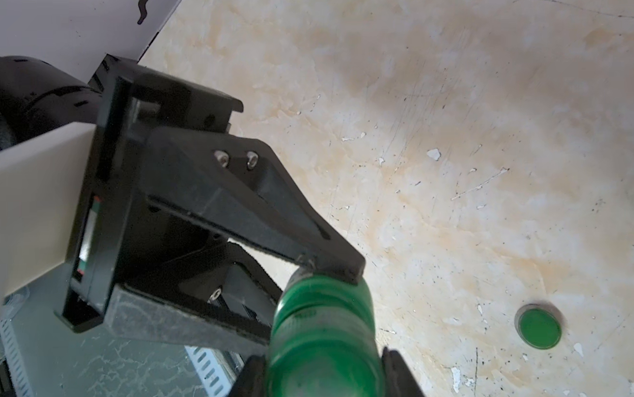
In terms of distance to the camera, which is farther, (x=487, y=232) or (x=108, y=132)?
(x=487, y=232)

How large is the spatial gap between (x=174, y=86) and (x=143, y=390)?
501 millimetres

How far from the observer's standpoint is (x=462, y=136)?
32.7 cm

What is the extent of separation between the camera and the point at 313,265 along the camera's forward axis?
4.26 inches

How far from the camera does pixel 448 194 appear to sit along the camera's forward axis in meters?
0.33

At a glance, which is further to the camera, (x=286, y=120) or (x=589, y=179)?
(x=286, y=120)

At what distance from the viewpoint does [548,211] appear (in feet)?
0.96

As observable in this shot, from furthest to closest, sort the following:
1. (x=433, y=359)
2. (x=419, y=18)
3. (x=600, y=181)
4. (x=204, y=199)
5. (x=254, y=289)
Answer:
(x=419, y=18), (x=433, y=359), (x=600, y=181), (x=254, y=289), (x=204, y=199)

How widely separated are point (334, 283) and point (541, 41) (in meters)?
0.33

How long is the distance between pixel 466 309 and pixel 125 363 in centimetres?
48.2

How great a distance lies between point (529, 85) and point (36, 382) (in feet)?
2.77

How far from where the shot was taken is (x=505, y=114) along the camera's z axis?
313 mm

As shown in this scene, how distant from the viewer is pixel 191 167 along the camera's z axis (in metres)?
0.10

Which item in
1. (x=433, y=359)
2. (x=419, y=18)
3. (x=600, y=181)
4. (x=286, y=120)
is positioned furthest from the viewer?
(x=286, y=120)

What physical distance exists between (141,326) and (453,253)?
0.941ft

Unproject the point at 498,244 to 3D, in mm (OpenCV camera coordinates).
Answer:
(172, 40, 308)

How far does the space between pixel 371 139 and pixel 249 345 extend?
11.29 inches

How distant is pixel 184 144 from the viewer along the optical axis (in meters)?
0.11

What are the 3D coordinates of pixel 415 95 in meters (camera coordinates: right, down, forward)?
(0.107, -0.105, 0.349)

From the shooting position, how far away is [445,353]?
0.32 metres

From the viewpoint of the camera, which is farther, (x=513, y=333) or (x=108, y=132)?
(x=513, y=333)

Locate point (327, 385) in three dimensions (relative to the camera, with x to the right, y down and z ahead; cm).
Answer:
(0.3, 4.5, 8.6)

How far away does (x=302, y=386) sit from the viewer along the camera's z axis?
87mm
